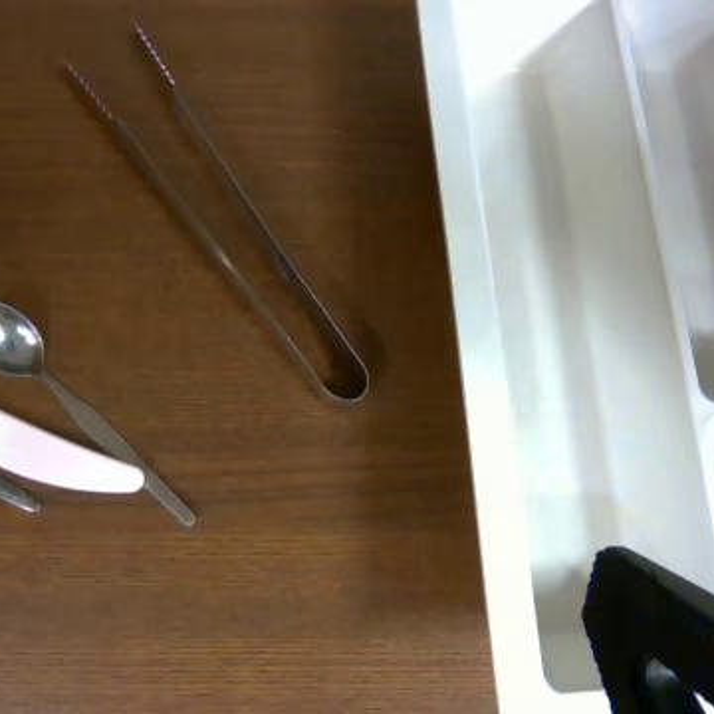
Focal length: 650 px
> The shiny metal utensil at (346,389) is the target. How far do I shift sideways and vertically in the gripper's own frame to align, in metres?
Right: 0.028 metres / down: 0.072 metres.
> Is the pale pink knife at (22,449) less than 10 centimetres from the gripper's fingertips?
No.
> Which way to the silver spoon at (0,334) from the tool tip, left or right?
Left.
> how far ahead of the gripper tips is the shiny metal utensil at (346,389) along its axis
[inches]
7.6 inches.
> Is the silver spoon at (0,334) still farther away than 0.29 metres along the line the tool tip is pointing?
No.
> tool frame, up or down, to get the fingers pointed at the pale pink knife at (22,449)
Down.
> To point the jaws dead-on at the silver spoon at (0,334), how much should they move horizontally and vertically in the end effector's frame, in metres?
Left: 0.125 metres / down: 0.042 metres.
